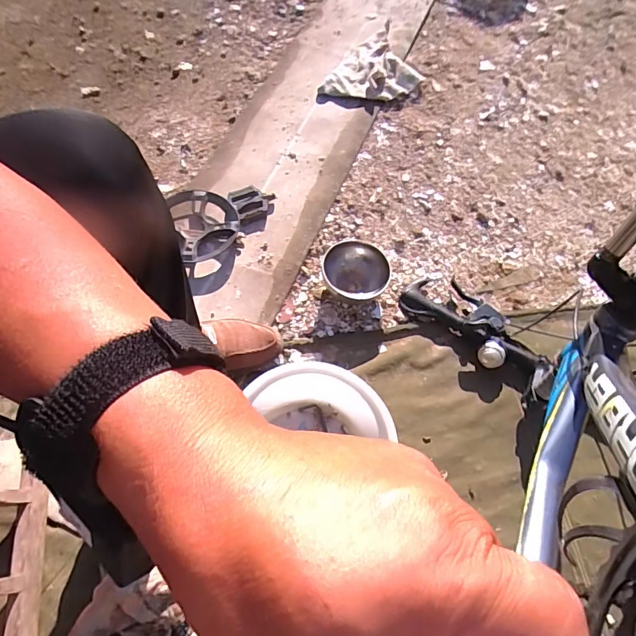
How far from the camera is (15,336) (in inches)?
6.16

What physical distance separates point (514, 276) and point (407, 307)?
0.24 meters

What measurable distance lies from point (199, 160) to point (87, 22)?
63.5 cm

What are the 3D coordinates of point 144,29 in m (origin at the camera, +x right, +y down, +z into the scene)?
(-0.501, -0.833, 1.243)

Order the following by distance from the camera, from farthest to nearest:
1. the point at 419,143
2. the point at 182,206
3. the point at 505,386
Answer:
1. the point at 419,143
2. the point at 182,206
3. the point at 505,386

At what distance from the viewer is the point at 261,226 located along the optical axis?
0.90 meters

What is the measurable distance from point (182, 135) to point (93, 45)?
0.43 meters

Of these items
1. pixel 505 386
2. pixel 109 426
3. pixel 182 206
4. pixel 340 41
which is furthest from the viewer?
pixel 340 41

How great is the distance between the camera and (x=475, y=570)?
110 mm

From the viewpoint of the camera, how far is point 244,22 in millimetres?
1182

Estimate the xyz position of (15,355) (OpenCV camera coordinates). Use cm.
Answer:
(-10.9, 1.4, 15.6)

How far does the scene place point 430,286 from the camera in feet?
2.82

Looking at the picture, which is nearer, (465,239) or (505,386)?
(505,386)

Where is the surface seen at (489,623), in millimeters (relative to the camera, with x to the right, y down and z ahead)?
(42, 75, 106)

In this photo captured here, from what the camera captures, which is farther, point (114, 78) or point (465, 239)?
point (114, 78)

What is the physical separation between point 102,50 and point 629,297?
4.398 ft

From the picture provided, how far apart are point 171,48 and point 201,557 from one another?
1385 millimetres

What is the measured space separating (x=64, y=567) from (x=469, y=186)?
101.1 centimetres

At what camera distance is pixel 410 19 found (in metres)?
1.14

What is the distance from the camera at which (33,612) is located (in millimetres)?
568

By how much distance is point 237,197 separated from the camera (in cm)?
90.5

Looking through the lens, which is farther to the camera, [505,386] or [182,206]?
[182,206]

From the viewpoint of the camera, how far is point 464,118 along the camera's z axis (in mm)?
1028
